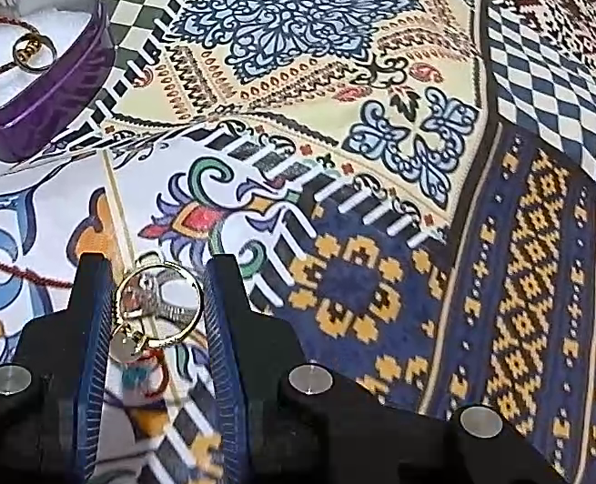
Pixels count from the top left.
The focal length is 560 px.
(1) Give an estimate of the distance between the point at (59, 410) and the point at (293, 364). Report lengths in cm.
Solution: 3.8 centimeters
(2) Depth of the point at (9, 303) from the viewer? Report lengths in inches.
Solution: 6.5 inches
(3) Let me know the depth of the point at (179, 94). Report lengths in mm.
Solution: 257 millimeters
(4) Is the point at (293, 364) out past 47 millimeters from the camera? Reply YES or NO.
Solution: YES
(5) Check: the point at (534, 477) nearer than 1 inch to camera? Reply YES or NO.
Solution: NO
